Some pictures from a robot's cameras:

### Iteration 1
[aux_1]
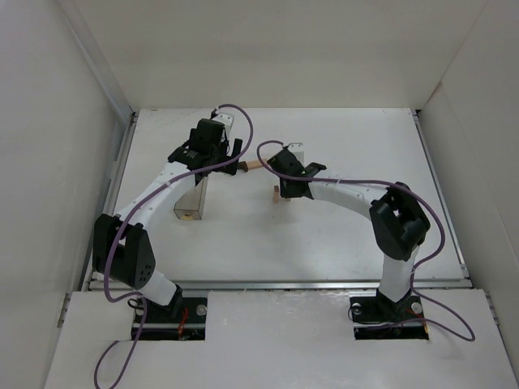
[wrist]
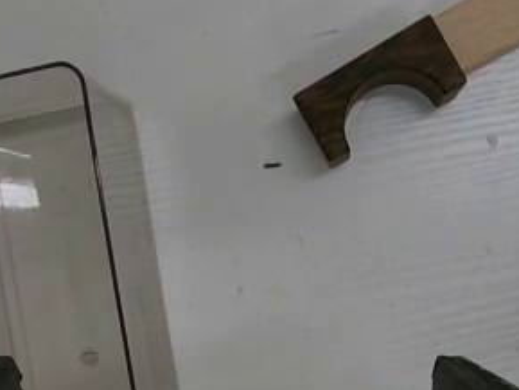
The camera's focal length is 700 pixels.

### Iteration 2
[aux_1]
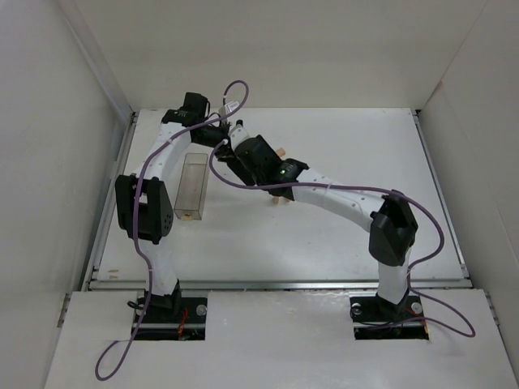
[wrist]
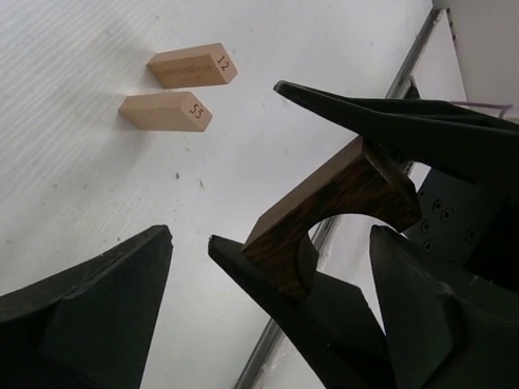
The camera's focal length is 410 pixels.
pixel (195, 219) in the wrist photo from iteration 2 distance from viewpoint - 37.2 cm
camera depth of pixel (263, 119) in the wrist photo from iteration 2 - 42.2 cm
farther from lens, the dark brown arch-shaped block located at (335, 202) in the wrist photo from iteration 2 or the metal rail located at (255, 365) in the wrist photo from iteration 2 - the metal rail
